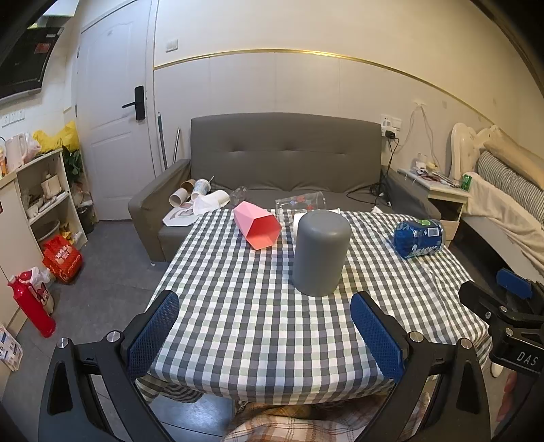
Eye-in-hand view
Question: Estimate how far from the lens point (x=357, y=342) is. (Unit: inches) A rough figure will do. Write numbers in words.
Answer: eight inches

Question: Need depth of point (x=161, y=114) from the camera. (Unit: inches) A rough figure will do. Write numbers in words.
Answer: forty-four inches

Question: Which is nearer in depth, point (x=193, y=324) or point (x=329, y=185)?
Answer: point (x=193, y=324)

